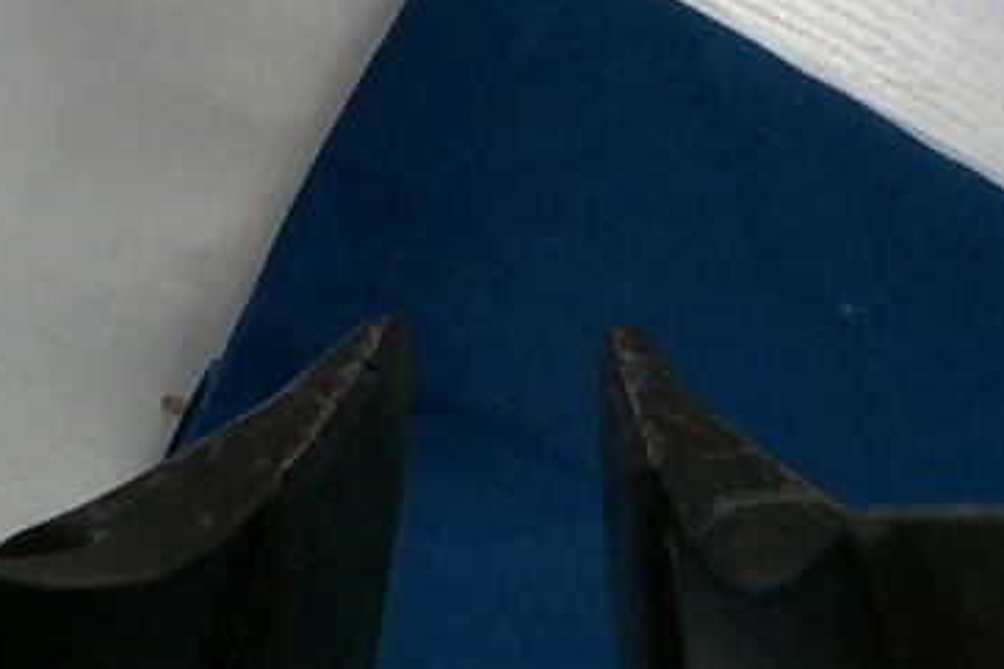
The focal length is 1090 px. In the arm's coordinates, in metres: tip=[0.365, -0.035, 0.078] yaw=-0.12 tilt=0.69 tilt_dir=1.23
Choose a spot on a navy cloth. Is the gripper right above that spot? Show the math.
Navy cloth: at (562, 158)
Going straight down, the gripper lands at: (456, 245)
Error right in the picture: about 0.020 m
Error up in the picture: about 0.017 m
Picture right, in the arm's axes = (cos(yaw), sin(yaw)) = (cos(-0.12), sin(-0.12)) = (0.993, -0.120)
Picture up, in the arm's axes = (-sin(yaw), cos(yaw)) = (0.120, 0.993)
Move = error right * picture right + error up * picture up = 0.020 * (0.993, -0.120) + 0.017 * (0.120, 0.993) = (0.022, 0.014) m
Goal = tip + move = (0.365, -0.035) + (0.022, 0.014) = (0.387, -0.021) m
Length of the move = sqrt(0.022^2 + 0.014^2) = 0.026 m
Lined up (within 0.02 m)? 0.026 >= 0.02, so no
